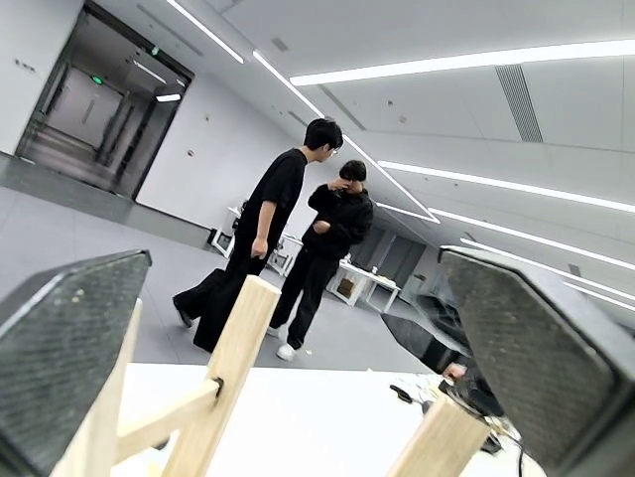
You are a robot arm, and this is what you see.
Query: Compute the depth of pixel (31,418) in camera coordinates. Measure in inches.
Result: 2.1 in
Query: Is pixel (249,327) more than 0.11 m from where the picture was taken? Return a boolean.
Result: True
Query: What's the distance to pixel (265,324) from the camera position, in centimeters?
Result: 25.6 cm
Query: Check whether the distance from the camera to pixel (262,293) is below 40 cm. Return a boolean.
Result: True
